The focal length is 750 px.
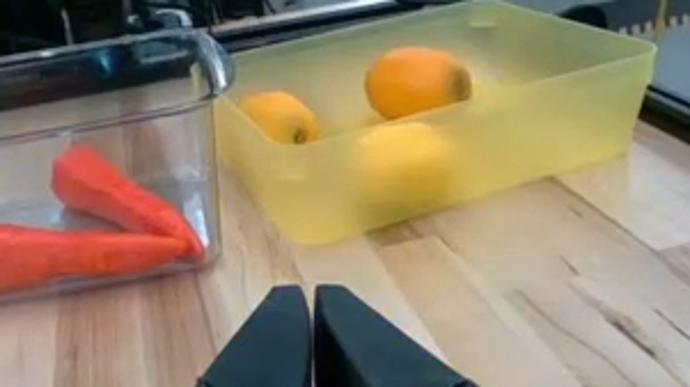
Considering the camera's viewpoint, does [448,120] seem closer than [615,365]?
No

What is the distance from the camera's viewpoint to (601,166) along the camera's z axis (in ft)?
1.53

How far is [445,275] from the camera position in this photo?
374 mm

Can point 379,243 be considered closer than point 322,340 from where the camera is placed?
No

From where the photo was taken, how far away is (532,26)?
581mm

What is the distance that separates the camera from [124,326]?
0.35 metres

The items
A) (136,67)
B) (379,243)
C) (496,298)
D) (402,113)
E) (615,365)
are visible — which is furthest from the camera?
(402,113)

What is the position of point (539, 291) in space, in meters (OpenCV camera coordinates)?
(0.088, 0.046, 0.360)

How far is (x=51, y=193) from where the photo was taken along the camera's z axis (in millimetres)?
369

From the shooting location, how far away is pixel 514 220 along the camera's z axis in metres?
0.42

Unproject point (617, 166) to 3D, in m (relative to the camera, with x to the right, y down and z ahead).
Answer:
(0.158, -0.016, 0.465)

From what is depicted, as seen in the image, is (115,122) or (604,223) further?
(604,223)

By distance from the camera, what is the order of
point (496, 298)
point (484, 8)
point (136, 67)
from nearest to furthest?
1. point (496, 298)
2. point (136, 67)
3. point (484, 8)

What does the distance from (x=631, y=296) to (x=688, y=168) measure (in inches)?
5.49

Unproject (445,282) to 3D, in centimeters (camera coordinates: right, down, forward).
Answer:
(4.7, 4.3, 36.8)

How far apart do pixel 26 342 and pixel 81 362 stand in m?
0.04

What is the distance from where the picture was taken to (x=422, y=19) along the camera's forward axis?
2.062 feet

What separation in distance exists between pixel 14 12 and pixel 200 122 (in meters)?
0.84

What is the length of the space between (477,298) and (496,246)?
47mm

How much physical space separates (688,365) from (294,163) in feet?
0.67

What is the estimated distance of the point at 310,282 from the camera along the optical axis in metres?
0.37

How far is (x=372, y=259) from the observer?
1.278ft

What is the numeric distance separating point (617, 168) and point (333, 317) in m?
0.40
